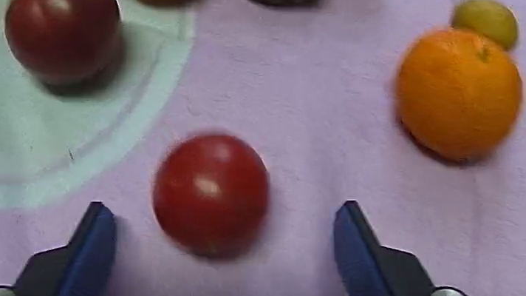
Question: Looking at the red tomato at 210,194, how wide is it in mm? No need to be exact. Say it as you would aloud.
Answer: Thirty millimetres

Question: Of the small yellow fruit at 486,22 and the red tomato at 210,194, which is a longer way from the camera?
Answer: The small yellow fruit

Question: How far is the small yellow fruit at 486,22 located from the red tomato at 210,194 in mm? No need to be exact. Say it as you would aloud.
Answer: One hundred twenty-two millimetres

